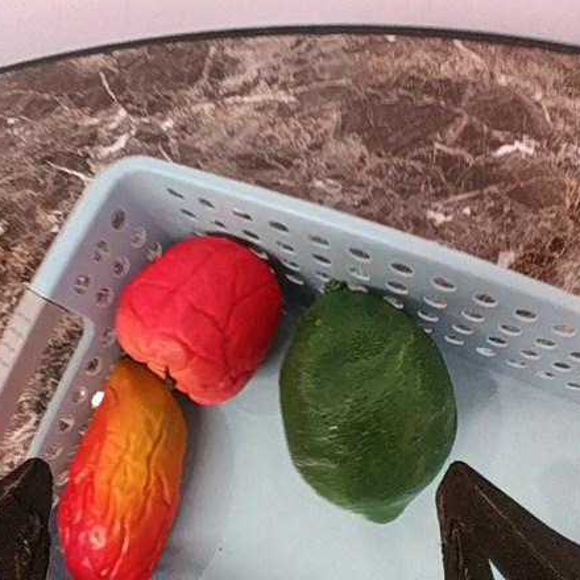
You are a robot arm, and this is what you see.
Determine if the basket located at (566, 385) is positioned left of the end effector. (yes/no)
no
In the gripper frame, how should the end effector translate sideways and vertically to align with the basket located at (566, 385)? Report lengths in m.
0.136 metres to the right / 0.025 metres down
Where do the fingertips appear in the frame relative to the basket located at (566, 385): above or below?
below
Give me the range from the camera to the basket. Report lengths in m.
0.154 metres
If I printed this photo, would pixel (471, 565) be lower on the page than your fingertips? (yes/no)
yes
